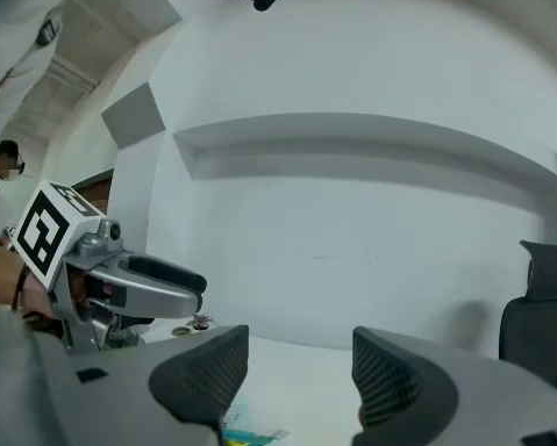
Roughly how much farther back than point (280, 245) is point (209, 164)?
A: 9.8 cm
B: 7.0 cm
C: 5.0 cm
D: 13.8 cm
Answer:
D
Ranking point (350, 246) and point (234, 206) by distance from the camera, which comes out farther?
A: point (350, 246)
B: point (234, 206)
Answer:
B
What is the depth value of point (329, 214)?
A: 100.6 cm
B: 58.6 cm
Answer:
B
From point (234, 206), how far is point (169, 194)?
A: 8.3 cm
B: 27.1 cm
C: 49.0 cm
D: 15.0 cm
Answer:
B
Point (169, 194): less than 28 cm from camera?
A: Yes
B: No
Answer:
B
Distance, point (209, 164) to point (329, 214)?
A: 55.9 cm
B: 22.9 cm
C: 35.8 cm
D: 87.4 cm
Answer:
A
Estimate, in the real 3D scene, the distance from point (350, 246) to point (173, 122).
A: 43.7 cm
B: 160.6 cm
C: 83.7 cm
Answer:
C
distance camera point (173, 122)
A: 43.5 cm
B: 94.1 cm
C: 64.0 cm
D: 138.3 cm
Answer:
C
